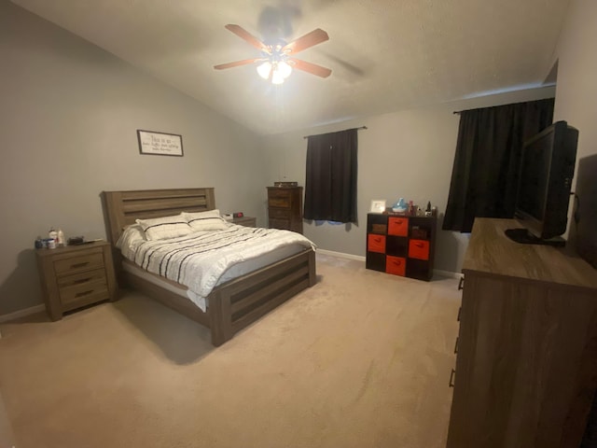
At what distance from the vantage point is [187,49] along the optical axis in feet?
9.30

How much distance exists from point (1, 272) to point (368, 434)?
3632mm

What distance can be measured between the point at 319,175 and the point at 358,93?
4.85ft

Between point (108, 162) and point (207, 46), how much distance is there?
6.10ft

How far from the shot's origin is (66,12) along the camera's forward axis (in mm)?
2520

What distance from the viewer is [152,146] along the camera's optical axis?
3533mm

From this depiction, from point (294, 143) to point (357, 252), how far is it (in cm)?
233

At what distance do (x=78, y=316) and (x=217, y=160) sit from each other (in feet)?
9.37

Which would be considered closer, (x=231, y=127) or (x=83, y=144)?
(x=83, y=144)

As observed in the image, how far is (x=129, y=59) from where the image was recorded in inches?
125

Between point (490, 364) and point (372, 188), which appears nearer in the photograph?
point (490, 364)

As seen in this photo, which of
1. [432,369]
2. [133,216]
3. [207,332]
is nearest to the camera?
[432,369]

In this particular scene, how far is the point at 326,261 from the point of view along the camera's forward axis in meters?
4.25

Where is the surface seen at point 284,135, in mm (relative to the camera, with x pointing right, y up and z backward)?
(-279, 1701, -4871)

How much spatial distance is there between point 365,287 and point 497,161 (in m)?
2.13

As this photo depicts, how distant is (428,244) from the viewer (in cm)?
331

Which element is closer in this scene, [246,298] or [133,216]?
[246,298]

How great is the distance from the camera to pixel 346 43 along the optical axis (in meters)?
2.40

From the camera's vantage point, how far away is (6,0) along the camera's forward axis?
96.0 inches

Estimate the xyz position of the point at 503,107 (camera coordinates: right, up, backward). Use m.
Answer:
(2.32, 1.31, -2.86)

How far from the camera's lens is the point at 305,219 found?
4875 mm

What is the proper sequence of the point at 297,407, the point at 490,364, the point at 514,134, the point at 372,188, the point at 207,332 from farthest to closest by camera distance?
the point at 372,188 > the point at 514,134 > the point at 207,332 > the point at 297,407 > the point at 490,364

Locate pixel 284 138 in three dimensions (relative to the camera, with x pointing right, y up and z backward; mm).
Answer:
(-279, 1650, -4879)
